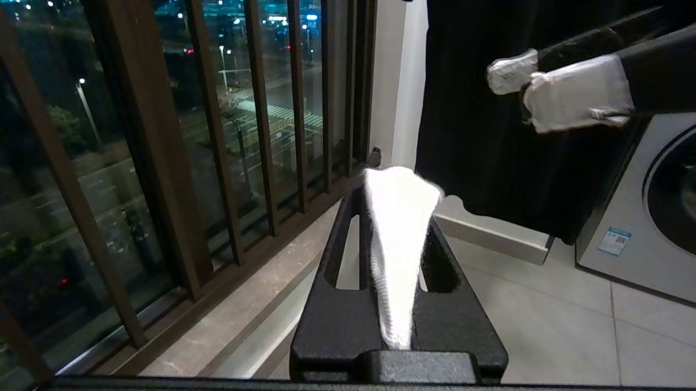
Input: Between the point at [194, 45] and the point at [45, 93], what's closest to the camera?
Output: point at [45, 93]
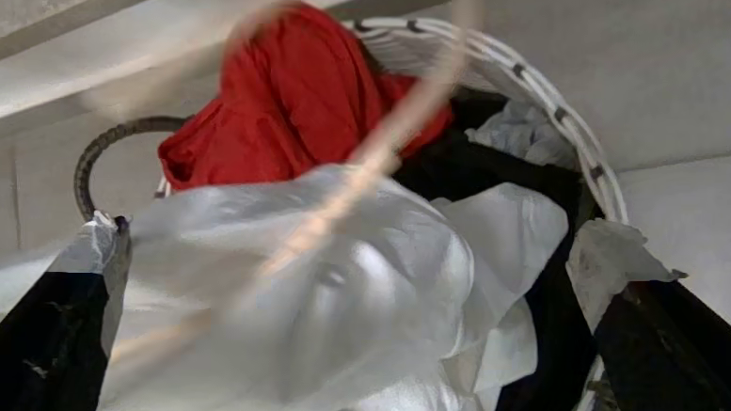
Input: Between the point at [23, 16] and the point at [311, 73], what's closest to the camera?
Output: point at [311, 73]
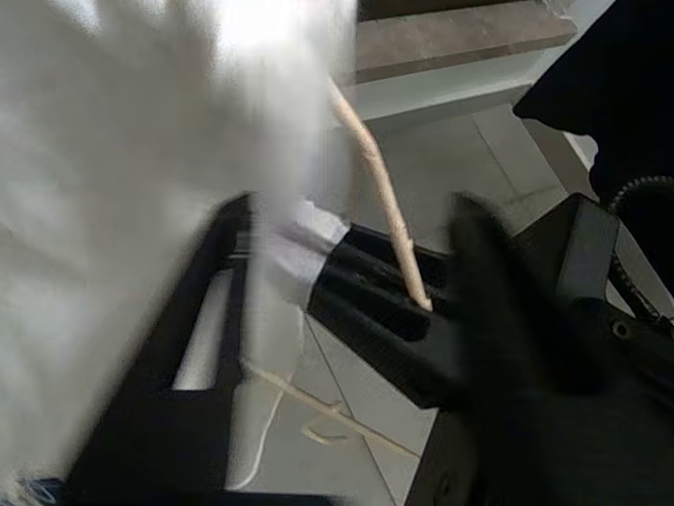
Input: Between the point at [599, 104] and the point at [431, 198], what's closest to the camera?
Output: point at [599, 104]
